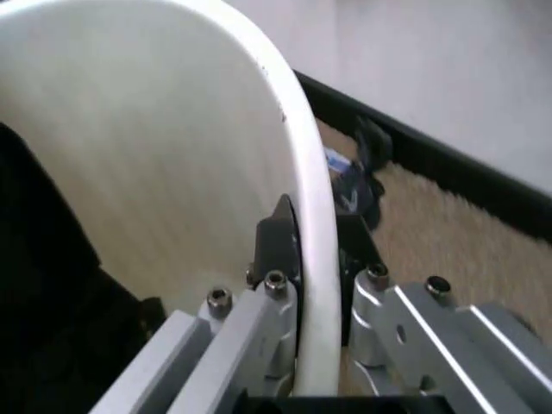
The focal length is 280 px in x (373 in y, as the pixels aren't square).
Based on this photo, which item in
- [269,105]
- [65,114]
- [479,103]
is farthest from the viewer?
[479,103]

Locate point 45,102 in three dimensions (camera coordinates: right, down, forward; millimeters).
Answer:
(-143, -51, 176)

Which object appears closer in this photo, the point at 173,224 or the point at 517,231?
the point at 173,224

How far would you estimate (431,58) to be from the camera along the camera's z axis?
0.297 m

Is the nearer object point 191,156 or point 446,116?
point 191,156

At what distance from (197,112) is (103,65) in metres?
0.061

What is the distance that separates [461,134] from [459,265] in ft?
0.371

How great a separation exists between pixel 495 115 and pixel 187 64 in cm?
30.9

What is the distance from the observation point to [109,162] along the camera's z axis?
0.666ft

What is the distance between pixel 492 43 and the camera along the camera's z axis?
0.256m

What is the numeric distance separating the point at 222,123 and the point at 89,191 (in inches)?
4.61

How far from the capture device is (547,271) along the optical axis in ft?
0.959

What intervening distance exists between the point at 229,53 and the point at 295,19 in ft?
0.930

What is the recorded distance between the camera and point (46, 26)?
15.8 cm

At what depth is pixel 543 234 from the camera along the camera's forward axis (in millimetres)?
308

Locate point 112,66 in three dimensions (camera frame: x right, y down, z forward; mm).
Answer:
(-98, -66, 171)

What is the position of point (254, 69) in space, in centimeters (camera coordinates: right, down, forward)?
(-0.9, -4.9, 13.0)

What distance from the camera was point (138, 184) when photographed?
21.3cm

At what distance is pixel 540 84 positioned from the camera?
25.1cm

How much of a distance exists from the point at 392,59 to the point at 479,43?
0.087 m

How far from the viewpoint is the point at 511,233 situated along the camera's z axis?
31.7 cm

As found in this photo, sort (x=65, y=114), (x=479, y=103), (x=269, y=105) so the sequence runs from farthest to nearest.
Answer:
(x=479, y=103)
(x=65, y=114)
(x=269, y=105)

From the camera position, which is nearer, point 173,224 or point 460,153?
point 173,224
